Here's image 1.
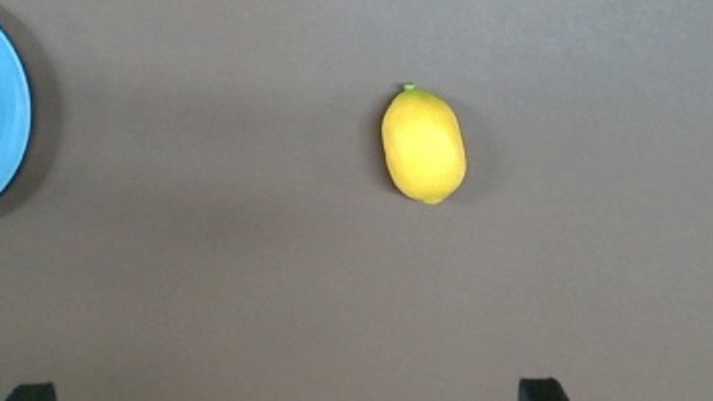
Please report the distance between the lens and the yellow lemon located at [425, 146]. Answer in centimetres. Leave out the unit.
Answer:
56.0
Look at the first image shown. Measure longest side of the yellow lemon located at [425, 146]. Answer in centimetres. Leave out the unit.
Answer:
9.0
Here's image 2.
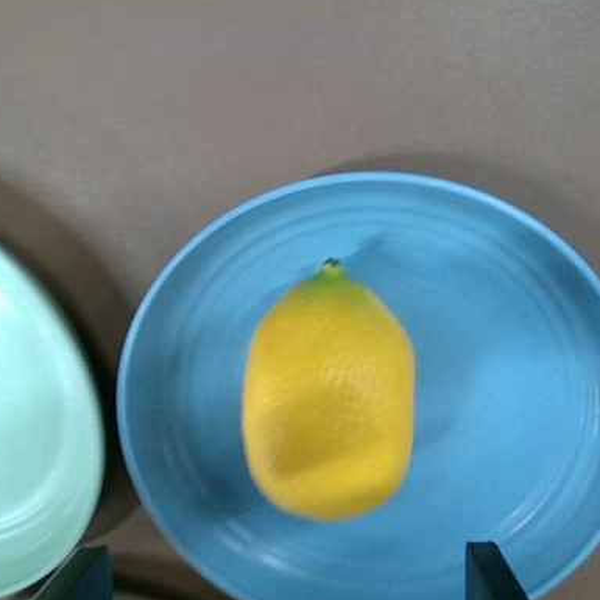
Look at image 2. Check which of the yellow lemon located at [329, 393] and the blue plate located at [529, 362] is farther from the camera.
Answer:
blue plate
